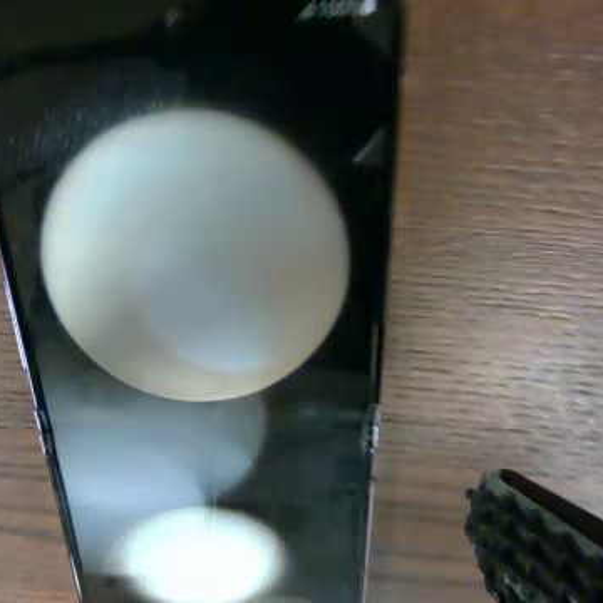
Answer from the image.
How far ahead of the fingertips is the phone at (215, 488), measured along the gripper's pointing direction? -> The approach depth from the fingertips to the phone at (215, 488) is about 2.2 cm.
Looking at the image, how far left or right of the fingertips is the phone at (215, 488)? -> The left/right displacement of the phone at (215, 488) relative to the tool tip is 0.3 cm left.
